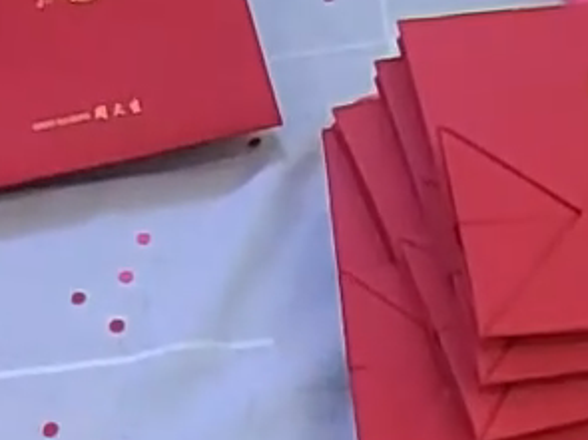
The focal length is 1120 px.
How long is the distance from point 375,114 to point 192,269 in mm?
85

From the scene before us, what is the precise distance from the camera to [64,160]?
43.0 cm

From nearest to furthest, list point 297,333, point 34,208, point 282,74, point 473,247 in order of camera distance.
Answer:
1. point 473,247
2. point 297,333
3. point 34,208
4. point 282,74

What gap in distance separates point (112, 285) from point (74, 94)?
0.085 metres

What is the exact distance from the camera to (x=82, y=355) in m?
0.374

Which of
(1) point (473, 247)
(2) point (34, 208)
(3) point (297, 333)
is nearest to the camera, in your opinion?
(1) point (473, 247)

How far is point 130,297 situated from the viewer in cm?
39.2

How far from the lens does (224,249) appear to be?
40.6 cm

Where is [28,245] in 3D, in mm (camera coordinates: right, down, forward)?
(-99, 10, 411)

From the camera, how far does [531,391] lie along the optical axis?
310 mm

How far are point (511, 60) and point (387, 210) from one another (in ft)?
0.224

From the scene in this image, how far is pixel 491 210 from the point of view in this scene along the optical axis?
12.71 inches

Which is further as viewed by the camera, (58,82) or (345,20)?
(345,20)

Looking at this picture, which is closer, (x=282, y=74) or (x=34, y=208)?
(x=34, y=208)

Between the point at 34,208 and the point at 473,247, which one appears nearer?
the point at 473,247

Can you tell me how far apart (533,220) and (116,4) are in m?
0.209

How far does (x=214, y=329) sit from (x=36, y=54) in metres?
0.141

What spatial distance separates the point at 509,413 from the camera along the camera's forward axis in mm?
308

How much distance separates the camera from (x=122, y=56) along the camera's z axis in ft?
1.451

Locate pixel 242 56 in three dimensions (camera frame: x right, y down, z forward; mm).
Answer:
(-20, -65, 442)

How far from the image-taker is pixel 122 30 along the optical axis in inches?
17.57

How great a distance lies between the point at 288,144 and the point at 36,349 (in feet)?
0.427

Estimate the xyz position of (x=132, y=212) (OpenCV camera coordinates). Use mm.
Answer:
(-61, -3, 423)
